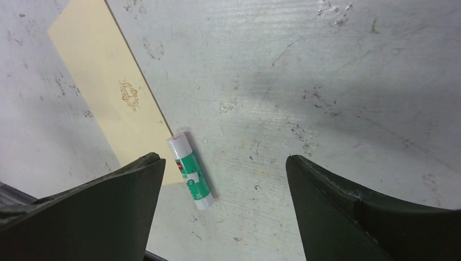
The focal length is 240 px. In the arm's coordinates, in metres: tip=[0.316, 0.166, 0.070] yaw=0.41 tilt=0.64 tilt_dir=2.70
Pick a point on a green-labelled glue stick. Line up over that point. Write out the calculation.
Green-labelled glue stick: pixel (178, 143)
Spot straight below the gripper: (257, 125)
Error right in the picture ≈ -0.076 m
Error up in the picture ≈ -0.028 m
Picture right, in the arm's axes = (cos(yaw), sin(yaw)) = (cos(0.41), sin(0.41)) = (0.917, 0.399)
Picture up, in the arm's axes = (-sin(yaw), cos(yaw)) = (-0.399, 0.917)
Move = error right × picture right + error up × picture up = -0.076 × (0.917, 0.399) + (-0.028) × (-0.399, 0.917) = (-0.059, -0.056) m
Goal = tip + move = (0.316, 0.166) + (-0.059, -0.056) = (0.257, 0.110) m
Distance to move = √((-0.059)² + (-0.056)²) = 0.081 m
Already lined up (within 0.02 m)? 0.081 ≥ 0.02, so no
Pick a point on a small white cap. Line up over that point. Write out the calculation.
Small white cap: pixel (204, 203)
Spot straight below the gripper: (257, 125)
Error right in the picture ≈ -0.048 m
Error up in the picture ≈ -0.091 m
Picture right, in the arm's axes = (cos(yaw), sin(yaw)) = (cos(0.41), sin(0.41)) = (0.917, 0.399)
Picture up, in the arm's axes = (-sin(yaw), cos(yaw)) = (-0.399, 0.917)
Move = error right × picture right + error up × picture up = -0.048 × (0.917, 0.399) + (-0.091) × (-0.399, 0.917) = (-0.008, -0.103) m
Goal = tip + move = (0.316, 0.166) + (-0.008, -0.103) = (0.308, 0.063) m
Distance to move = √((-0.008)² + (-0.103)²) = 0.103 m
Already lined up (within 0.02 m)? 0.103 ≥ 0.02, so no
